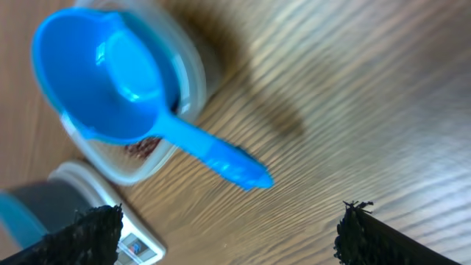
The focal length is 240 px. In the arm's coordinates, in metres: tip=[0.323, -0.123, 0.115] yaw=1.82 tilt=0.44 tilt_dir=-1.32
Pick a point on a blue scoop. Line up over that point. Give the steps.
Blue scoop: pixel (108, 84)
Where the gripper would land: (299, 116)
Gap right in the picture: about -0.137 m
Gap up in the picture: about 0.027 m
Picture right, in the arm's axes = (cos(yaw), sin(yaw)) = (cos(1.82), sin(1.82)) = (-0.247, 0.969)
Picture up, in the arm's axes = (-sin(yaw), cos(yaw)) = (-0.969, -0.247)
Move = gap right * picture right + gap up * picture up = -0.137 * (-0.247, 0.969) + 0.027 * (-0.969, -0.247) = (0.008, -0.139) m
Goal = tip + move = (0.323, -0.123) + (0.008, -0.139) = (0.331, -0.262) m
Length of the move = sqrt(0.008^2 + (-0.139)^2) = 0.139 m
Lined up to begin with (within 0.02 m)? 0.139 >= 0.02, so no
